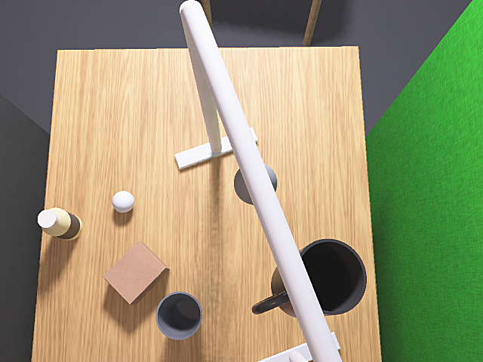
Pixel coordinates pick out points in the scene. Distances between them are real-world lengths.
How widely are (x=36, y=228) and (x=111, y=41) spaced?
814mm

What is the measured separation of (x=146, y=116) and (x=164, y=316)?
15.22 inches

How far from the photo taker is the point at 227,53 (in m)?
0.980

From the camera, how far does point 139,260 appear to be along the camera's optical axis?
0.834 m

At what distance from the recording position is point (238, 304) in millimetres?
866

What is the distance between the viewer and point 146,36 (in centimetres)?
185.9

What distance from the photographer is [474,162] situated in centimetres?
85.1

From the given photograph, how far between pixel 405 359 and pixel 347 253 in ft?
2.997

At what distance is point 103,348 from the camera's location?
2.788 feet

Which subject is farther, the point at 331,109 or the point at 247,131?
the point at 331,109

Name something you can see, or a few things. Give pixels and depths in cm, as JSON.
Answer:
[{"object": "mug", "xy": [327, 277], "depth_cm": 53.6}, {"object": "ball", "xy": [123, 201], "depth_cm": 87.1}]

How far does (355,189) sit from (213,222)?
0.274 metres

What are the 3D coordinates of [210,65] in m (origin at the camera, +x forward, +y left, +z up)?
(0.451, 0.029, 0.109)

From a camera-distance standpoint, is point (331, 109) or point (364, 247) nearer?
point (364, 247)

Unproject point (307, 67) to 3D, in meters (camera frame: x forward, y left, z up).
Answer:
(0.972, -0.133, 0.230)

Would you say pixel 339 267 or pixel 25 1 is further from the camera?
pixel 25 1

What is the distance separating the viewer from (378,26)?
1865 millimetres

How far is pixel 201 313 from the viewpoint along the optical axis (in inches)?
30.37
